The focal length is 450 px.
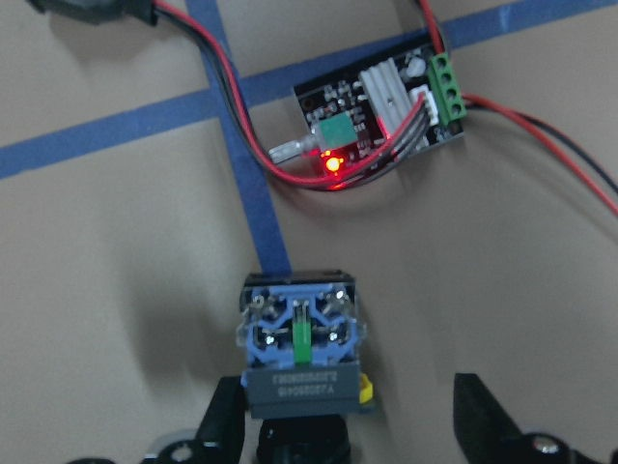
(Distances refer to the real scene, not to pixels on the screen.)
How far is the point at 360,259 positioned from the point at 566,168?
3.19 inches

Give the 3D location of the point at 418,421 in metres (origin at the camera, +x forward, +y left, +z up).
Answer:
(0.162, -0.039, -0.068)

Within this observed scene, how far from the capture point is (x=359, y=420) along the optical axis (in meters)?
0.16

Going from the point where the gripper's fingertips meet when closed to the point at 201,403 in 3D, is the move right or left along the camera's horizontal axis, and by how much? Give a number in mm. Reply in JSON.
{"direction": "left", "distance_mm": 51}

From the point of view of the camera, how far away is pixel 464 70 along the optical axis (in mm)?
156

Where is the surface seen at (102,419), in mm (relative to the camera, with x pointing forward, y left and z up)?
(154, 72, -64)

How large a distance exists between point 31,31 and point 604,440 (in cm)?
24.9

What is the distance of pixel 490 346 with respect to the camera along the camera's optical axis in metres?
0.16

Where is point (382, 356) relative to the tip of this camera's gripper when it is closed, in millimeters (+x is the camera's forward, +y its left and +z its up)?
(-1, -13, 14)

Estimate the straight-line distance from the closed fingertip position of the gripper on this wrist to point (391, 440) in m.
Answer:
0.02

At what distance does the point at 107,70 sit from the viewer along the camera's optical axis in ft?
0.49

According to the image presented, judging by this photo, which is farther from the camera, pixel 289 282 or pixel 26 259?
pixel 26 259

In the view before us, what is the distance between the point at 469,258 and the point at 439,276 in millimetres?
13

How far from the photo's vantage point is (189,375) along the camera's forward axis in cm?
15.5

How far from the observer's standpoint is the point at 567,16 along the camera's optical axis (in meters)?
0.16

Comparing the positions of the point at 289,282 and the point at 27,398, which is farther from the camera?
the point at 27,398

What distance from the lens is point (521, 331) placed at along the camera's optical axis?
16.3 centimetres

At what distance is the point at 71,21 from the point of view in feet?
0.48

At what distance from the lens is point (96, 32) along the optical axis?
14.7 cm

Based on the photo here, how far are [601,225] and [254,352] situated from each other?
13.2cm

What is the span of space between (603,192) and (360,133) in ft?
0.29

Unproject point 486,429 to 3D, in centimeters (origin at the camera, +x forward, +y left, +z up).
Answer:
(12.2, -4.8, -5.3)

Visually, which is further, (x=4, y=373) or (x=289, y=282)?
(x=4, y=373)

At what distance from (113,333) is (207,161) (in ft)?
0.22
